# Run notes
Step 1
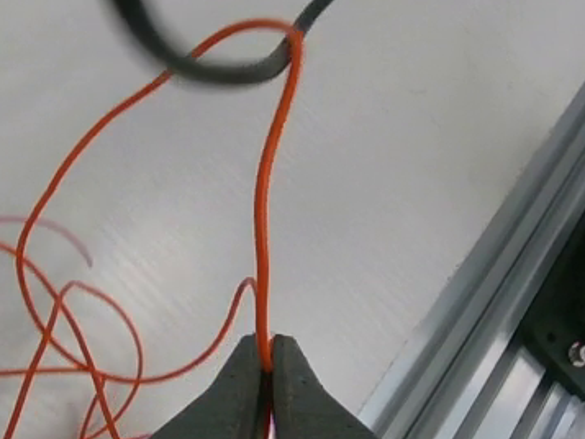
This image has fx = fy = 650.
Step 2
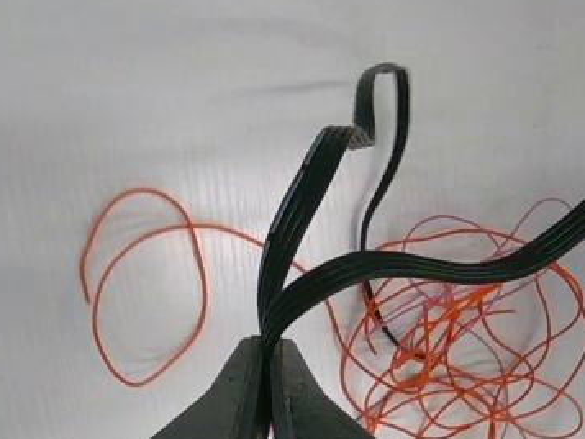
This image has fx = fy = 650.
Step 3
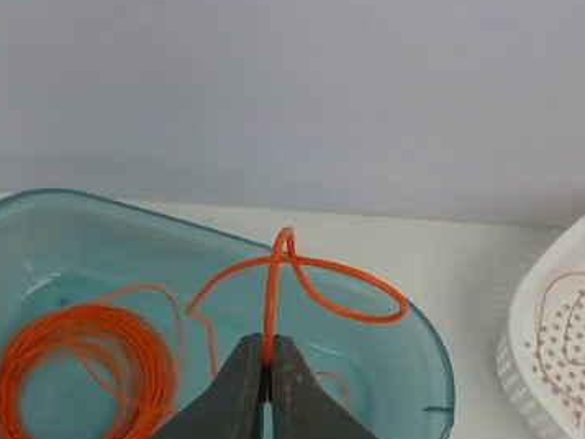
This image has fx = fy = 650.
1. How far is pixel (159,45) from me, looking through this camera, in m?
0.390 m.
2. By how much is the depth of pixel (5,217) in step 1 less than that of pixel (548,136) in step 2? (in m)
0.116 m.
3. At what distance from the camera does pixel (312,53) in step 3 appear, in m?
0.397 m.
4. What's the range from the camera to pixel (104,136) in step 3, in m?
0.478 m.
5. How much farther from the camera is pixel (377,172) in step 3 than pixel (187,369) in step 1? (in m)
0.247 m.
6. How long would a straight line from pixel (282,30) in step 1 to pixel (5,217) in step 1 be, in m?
0.171 m.
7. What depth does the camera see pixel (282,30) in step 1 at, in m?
0.344 m.
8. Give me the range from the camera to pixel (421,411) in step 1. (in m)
0.322 m.
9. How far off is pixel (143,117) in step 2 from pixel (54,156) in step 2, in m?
0.046 m.
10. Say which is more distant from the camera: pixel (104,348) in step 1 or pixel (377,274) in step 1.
Pixel (377,274) in step 1.
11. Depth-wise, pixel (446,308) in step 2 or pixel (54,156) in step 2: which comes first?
Pixel (54,156) in step 2.
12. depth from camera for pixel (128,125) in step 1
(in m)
0.292 m.
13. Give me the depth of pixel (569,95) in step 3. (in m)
0.430 m.
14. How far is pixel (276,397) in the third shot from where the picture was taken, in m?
0.105 m.
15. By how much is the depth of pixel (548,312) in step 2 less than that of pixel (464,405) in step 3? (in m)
0.135 m.
